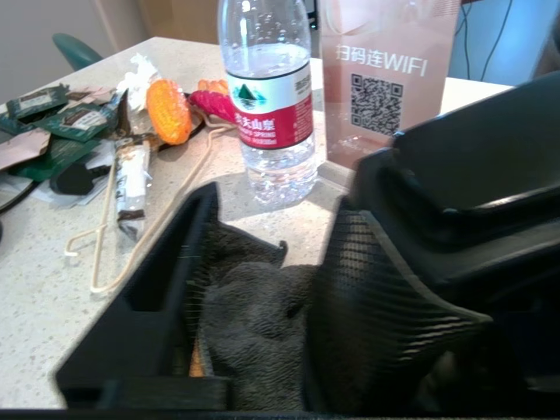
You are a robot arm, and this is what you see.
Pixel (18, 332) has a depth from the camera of 27.2 centimetres.
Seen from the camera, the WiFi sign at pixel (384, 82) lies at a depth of 29.8 centimetres.
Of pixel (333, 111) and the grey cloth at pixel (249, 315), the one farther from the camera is pixel (333, 111).
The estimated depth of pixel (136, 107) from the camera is 45.8 centimetres.
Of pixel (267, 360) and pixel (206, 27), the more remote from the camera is pixel (206, 27).
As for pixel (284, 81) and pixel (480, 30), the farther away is pixel (480, 30).
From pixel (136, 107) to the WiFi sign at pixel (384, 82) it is 30.0 centimetres.
